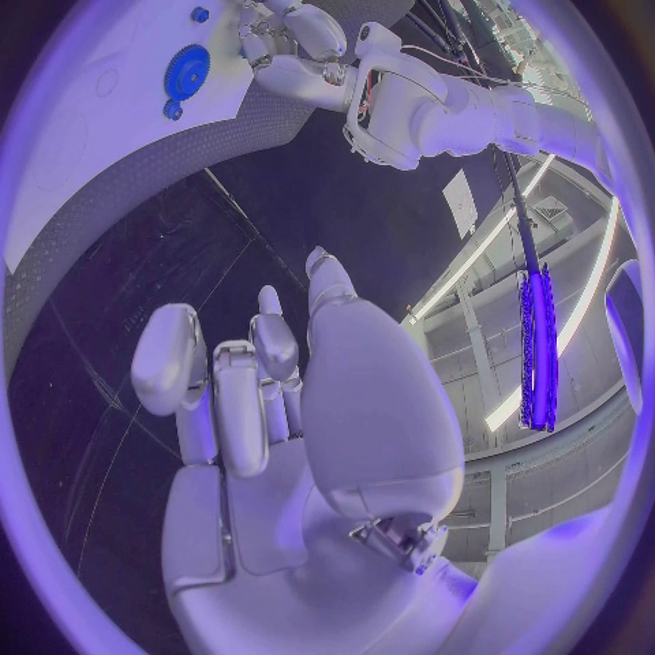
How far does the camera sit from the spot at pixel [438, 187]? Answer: 80.1 centimetres.
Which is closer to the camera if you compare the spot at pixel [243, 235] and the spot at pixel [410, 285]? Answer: The spot at pixel [243, 235].
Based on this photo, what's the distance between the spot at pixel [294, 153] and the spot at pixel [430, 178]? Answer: 73.2 centimetres.
